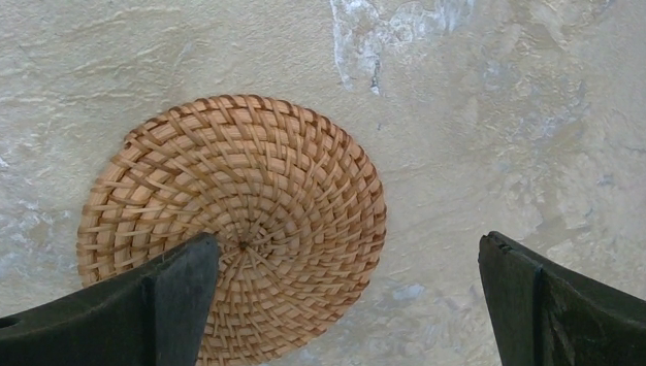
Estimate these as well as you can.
<question>Who's farther from the camera here, the spot at pixel [475, 50] or the spot at pixel [141, 150]?</question>
<answer>the spot at pixel [475, 50]</answer>
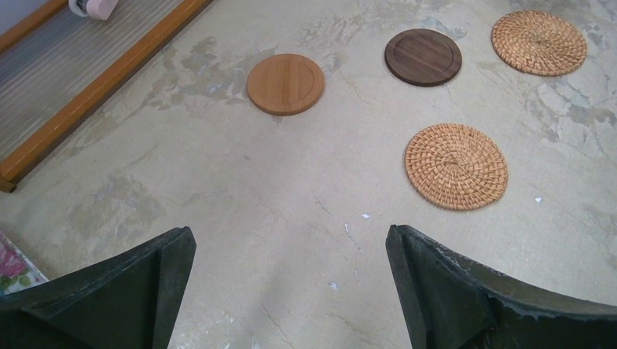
<question>Who's farther from the camera here, the spot at pixel [23, 236] or the spot at pixel [564, 66]?</question>
<answer>the spot at pixel [564, 66]</answer>
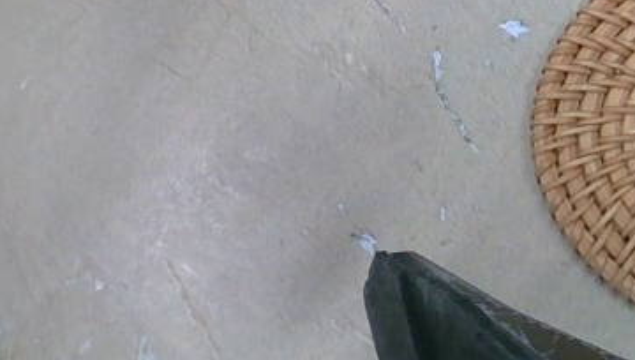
<question>Who's farther from the camera here, the spot at pixel [528, 337] or the spot at pixel [143, 163]?</question>
<answer>the spot at pixel [143, 163]</answer>
